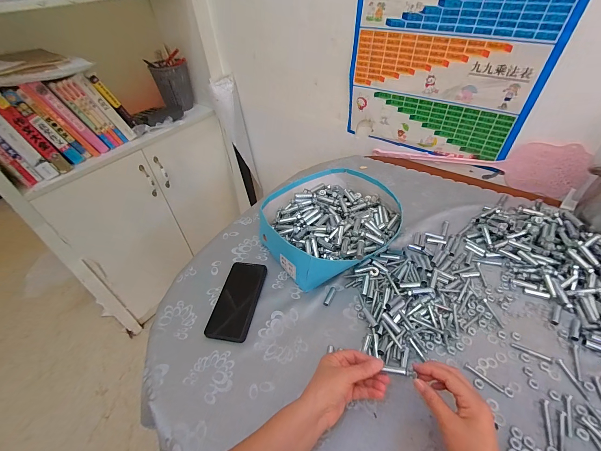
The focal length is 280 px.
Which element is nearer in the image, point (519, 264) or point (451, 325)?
point (451, 325)

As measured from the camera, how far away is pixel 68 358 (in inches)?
48.99

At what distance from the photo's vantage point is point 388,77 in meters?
0.785

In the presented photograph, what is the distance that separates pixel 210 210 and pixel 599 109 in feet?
4.384

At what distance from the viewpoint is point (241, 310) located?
0.538 metres

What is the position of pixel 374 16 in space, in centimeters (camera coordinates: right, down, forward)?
(19.1, -54.2, 72.8)

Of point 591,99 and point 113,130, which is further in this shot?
point 113,130

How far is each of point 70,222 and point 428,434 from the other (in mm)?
1159

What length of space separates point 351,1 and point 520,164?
612 mm

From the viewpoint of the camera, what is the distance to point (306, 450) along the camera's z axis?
0.343m

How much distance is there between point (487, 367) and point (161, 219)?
1.218 metres

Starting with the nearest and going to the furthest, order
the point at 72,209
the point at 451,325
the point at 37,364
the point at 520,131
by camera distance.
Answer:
the point at 451,325, the point at 520,131, the point at 72,209, the point at 37,364

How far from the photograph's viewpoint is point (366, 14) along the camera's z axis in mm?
735

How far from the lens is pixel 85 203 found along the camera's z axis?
957mm

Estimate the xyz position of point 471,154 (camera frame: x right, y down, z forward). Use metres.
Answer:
(0.477, -0.199, 0.785)

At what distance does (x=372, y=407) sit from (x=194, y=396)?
0.892 ft

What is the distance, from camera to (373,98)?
84.4 cm

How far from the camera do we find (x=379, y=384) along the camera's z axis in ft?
1.258

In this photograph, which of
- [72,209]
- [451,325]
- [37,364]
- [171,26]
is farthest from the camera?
[37,364]

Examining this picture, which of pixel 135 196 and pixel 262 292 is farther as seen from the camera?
pixel 135 196

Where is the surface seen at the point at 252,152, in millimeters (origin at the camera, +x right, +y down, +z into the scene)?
(-233, -351, 1362)

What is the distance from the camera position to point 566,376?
0.423 metres

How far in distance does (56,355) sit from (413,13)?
6.021ft
